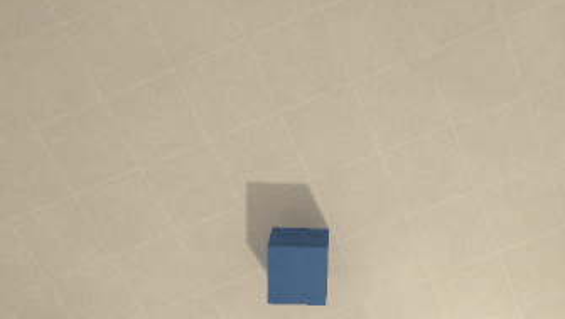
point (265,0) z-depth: 353 millimetres.
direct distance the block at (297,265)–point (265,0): 184 millimetres.
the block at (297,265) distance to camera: 383 millimetres.
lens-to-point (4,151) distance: 408 millimetres.
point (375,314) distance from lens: 424 millimetres.
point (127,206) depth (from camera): 414 millimetres.
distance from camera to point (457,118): 365 millimetres.
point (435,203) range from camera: 388 millimetres.
